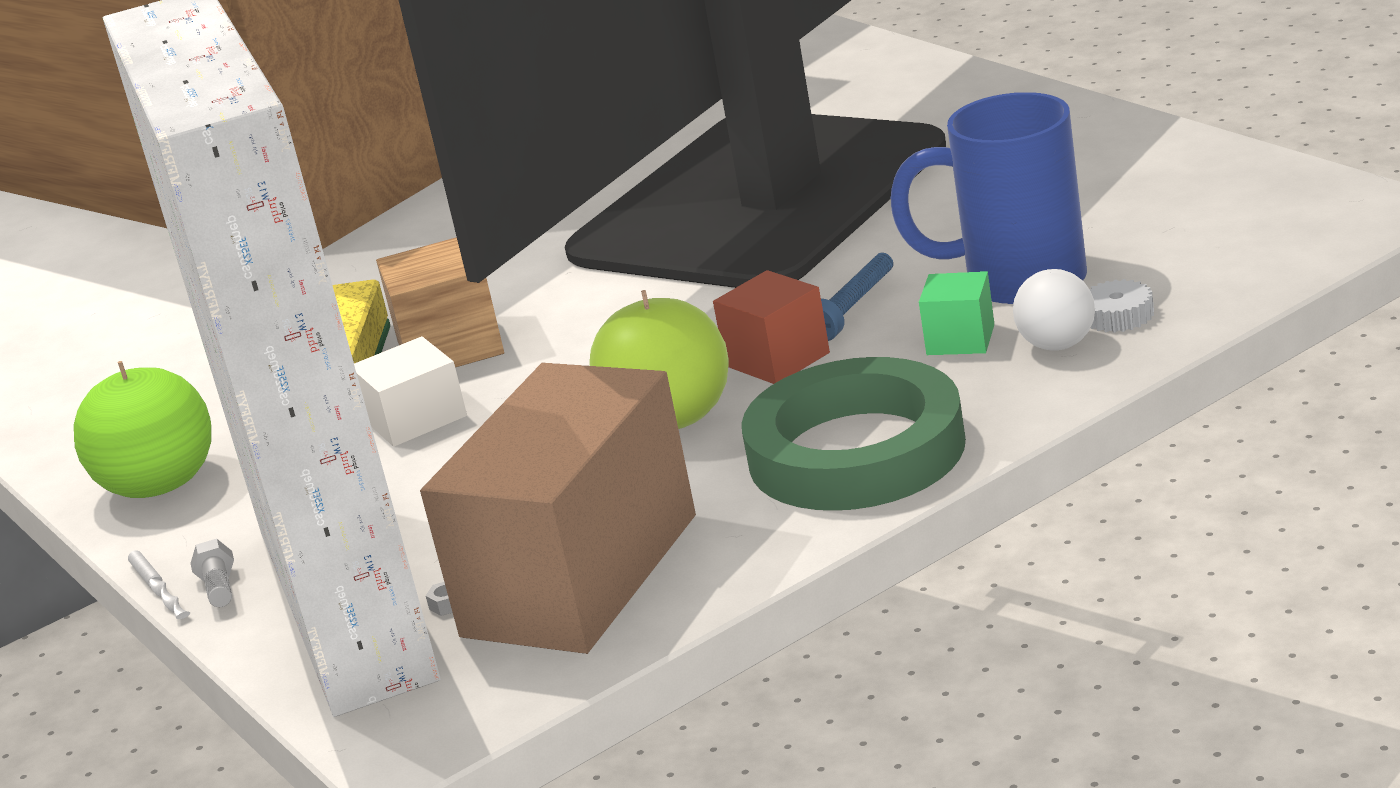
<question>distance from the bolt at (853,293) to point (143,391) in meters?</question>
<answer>Around 0.39m, point to point.</answer>
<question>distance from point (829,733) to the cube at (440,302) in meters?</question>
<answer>Around 1.07m, point to point.</answer>
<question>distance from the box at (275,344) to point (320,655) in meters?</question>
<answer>Around 0.15m, point to point.</answer>
